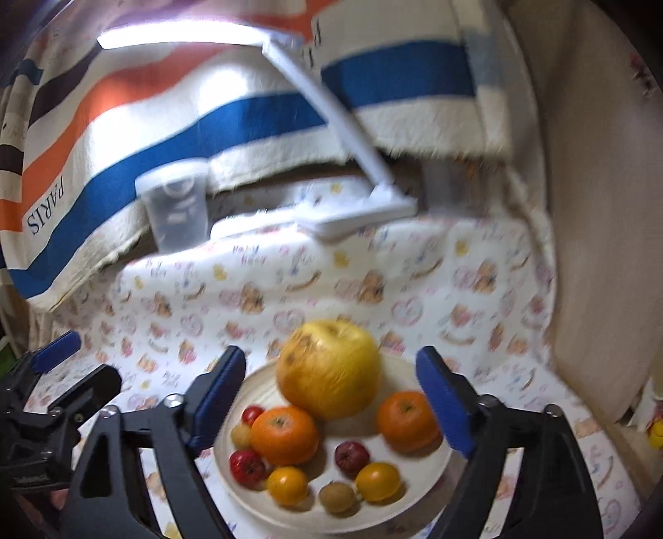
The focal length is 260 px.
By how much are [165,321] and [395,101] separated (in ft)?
1.23

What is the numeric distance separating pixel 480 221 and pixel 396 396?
0.21 metres

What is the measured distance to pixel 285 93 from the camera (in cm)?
27.2

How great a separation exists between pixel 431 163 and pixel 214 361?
359 millimetres

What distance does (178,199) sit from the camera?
0.25 metres

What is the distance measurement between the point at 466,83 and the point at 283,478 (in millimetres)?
338

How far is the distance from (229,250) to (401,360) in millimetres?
211

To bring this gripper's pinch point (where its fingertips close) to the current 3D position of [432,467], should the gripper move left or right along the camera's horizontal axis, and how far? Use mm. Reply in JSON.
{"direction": "right", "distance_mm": 68}

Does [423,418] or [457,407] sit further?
[423,418]

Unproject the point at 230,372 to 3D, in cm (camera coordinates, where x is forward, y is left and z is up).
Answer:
(9.0, 4.0, -3.6)

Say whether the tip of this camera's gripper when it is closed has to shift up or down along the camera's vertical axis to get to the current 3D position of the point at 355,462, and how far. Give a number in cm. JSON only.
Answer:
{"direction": "down", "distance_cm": 8.7}

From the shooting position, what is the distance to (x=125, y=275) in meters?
0.27

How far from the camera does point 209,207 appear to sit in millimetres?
355

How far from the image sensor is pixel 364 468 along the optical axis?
131 mm

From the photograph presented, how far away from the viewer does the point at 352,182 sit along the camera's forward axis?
0.34 metres

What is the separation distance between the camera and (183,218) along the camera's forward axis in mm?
264

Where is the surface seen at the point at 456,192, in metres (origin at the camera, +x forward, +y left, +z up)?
(0.251, -0.140, 0.099)

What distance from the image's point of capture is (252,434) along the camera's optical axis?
15.4 cm

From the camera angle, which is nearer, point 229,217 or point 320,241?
point 320,241

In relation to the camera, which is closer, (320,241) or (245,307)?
(320,241)

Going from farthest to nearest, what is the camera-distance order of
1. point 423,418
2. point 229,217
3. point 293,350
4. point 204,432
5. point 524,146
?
point 229,217 → point 524,146 → point 293,350 → point 423,418 → point 204,432

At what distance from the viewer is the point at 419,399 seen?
16.5 cm

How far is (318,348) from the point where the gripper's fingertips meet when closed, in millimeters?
53

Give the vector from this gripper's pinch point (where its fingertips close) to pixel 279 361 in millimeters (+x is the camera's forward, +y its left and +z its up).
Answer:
(66, 43, -30)

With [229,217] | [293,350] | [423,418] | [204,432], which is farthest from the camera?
[229,217]

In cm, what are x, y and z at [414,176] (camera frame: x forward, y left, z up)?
(29.2, -10.4, 13.1)

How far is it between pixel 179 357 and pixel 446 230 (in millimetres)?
369
